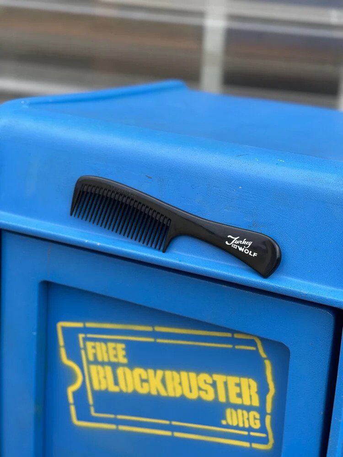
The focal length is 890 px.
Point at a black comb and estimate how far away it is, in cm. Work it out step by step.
Position in the image: (165, 223)
Endpoints: (74, 194), (281, 256)
Size in pixels = √((281 - 74)² + (256 - 194)²) = 216 px
Actual size ≈ 21.0 cm
Depth = focal length × actual size / size in pixels = 890 × 21.0 / 216 = 86.5 cm
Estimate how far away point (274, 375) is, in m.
0.86
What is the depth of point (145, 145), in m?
0.86
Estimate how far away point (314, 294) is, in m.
0.81
